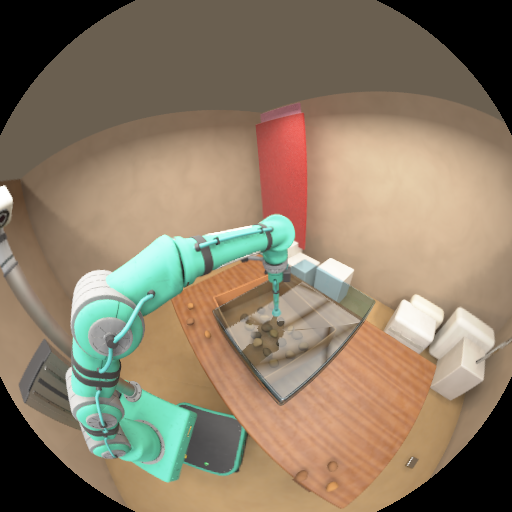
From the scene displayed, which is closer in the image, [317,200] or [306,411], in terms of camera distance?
[306,411]

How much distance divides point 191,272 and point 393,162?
1.837 metres

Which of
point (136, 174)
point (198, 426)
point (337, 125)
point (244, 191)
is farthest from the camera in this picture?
point (244, 191)

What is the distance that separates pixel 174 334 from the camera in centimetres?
163.7

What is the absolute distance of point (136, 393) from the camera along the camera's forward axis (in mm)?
356

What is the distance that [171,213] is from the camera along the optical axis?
76.72 inches

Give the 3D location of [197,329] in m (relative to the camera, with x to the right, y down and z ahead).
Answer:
(-0.356, 0.447, 0.930)

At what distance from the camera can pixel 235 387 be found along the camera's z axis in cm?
62.7

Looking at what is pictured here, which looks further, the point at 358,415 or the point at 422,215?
the point at 422,215

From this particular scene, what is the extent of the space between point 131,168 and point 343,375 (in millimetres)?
2558

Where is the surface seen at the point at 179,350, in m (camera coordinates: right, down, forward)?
(-0.797, 0.984, 1.464)

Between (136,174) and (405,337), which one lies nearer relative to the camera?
(405,337)

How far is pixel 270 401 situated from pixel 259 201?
104.27 inches

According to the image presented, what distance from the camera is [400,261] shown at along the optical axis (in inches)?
53.56

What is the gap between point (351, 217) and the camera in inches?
67.54

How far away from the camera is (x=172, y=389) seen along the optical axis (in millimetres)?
1087

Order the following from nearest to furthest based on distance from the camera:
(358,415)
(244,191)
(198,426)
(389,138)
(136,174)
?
(358,415), (198,426), (389,138), (136,174), (244,191)

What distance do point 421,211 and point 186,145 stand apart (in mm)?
2660

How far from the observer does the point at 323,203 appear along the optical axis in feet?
6.441

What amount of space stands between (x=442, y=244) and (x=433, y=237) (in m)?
0.122

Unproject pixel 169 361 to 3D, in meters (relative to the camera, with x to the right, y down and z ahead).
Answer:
(-0.877, 1.069, 1.343)

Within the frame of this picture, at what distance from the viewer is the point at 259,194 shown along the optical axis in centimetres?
265.5

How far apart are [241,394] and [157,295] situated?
0.709 m
